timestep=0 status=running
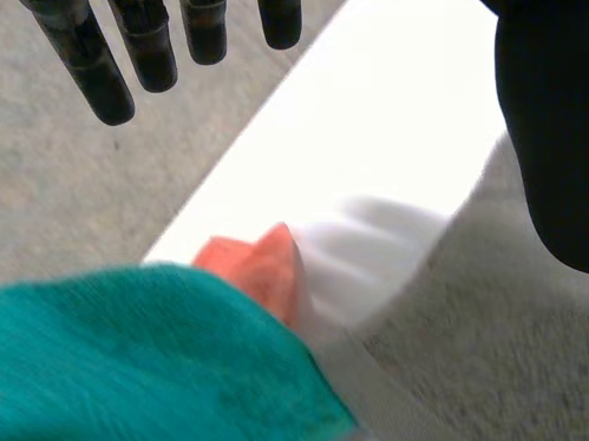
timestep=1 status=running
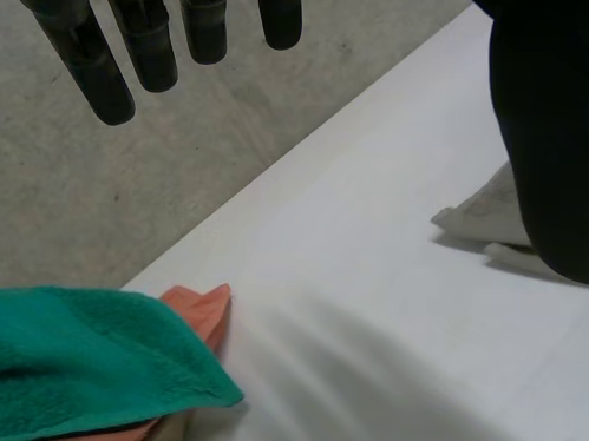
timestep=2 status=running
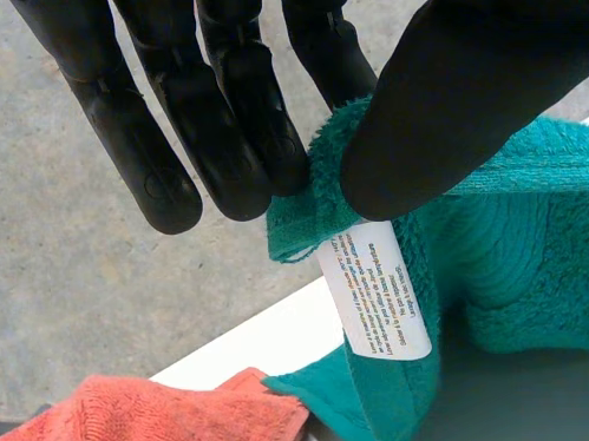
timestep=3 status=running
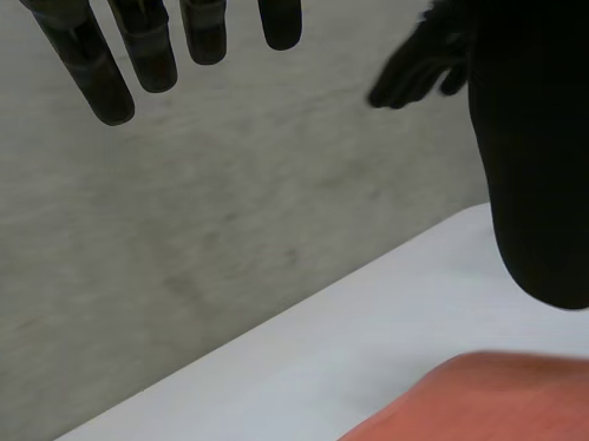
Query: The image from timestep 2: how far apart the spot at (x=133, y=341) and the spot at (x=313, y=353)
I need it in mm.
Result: Around 279 mm.
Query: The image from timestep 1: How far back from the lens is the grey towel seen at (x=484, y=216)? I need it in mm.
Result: Around 271 mm.
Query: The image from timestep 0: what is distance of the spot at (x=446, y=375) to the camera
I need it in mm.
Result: Around 159 mm.
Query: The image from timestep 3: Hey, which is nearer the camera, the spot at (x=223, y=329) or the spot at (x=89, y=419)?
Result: The spot at (x=89, y=419).
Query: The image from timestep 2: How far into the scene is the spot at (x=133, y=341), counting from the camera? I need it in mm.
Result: Around 609 mm.
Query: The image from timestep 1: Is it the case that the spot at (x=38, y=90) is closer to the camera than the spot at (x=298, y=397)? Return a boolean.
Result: False
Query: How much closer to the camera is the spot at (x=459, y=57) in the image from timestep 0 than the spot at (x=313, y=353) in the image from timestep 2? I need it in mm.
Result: 168 mm.
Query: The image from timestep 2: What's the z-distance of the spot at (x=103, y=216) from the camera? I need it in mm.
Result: Around 594 mm.
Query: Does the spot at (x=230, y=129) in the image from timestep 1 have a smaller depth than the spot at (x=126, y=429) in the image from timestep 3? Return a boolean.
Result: False
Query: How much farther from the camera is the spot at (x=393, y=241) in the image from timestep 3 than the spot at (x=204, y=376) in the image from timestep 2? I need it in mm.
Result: 329 mm.
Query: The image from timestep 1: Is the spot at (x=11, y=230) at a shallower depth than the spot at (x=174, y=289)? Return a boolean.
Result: False
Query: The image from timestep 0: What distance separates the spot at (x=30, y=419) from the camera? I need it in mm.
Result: Around 117 mm.
